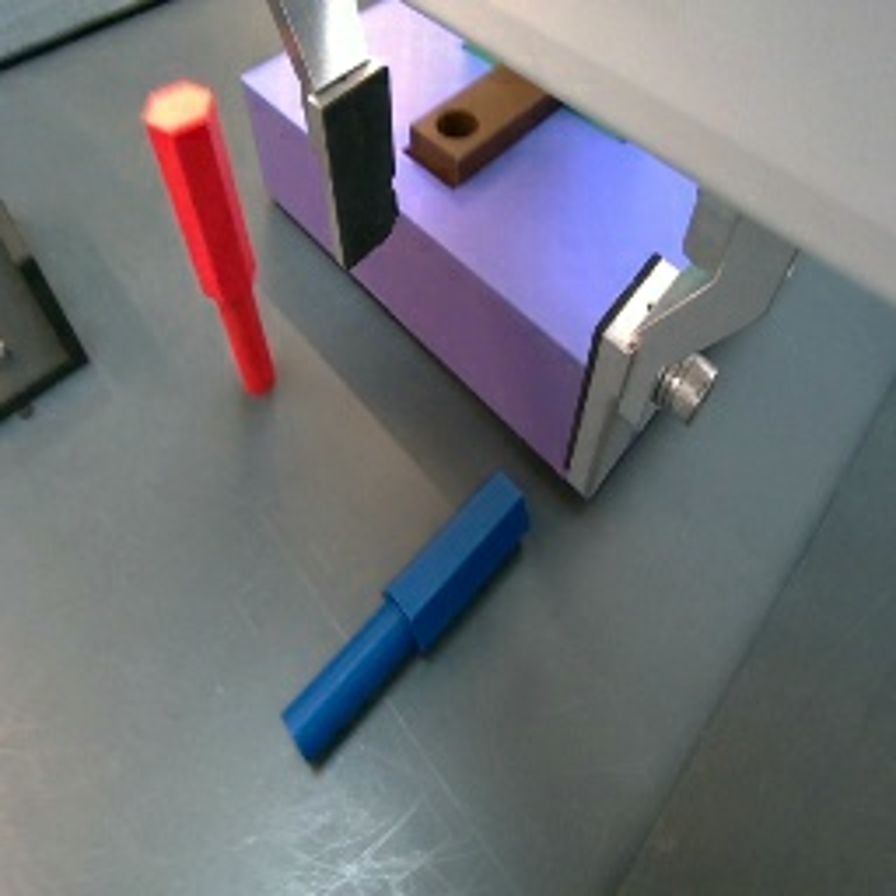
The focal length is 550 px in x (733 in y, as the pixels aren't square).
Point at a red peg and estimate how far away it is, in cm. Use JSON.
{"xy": [183, 124], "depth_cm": 17.1}
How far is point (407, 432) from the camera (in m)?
0.241
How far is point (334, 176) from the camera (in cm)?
14.7
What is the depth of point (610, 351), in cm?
10.7
